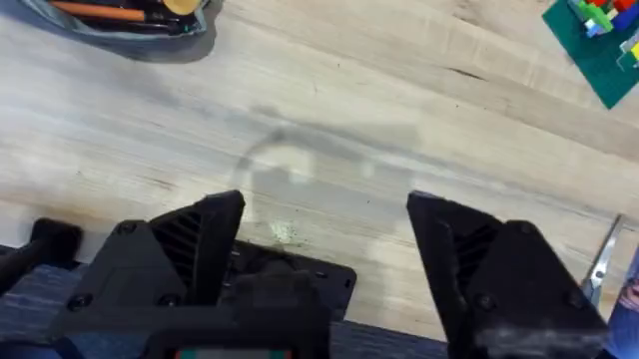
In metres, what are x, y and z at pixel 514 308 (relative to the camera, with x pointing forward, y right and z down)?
(0.106, 0.055, 0.039)

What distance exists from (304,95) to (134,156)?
0.669 ft

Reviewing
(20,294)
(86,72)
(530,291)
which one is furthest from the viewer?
(20,294)

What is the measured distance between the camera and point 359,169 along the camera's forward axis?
0.451 meters

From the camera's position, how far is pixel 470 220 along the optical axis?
5.78 inches

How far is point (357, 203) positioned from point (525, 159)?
233mm

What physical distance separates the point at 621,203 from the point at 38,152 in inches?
29.18

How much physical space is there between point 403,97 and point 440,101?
0.048 meters

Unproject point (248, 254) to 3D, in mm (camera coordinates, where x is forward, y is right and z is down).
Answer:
(433, -90, 96)

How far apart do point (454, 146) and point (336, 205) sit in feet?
0.553

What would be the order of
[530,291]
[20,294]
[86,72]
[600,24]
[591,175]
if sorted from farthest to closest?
[20,294]
[591,175]
[600,24]
[86,72]
[530,291]

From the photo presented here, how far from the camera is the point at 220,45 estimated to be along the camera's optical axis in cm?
40.7

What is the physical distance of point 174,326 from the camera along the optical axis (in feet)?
0.320

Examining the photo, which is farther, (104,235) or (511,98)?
(511,98)

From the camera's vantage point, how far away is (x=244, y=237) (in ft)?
1.444

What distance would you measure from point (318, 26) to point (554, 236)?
42.4 centimetres

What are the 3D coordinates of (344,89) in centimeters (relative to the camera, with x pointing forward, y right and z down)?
(43.5, 2.5, -10.1)

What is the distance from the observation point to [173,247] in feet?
0.453

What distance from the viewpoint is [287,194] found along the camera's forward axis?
1.447 ft

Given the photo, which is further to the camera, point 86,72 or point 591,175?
point 591,175

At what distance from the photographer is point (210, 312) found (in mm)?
101

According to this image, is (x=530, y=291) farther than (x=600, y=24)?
No

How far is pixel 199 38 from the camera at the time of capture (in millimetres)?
403
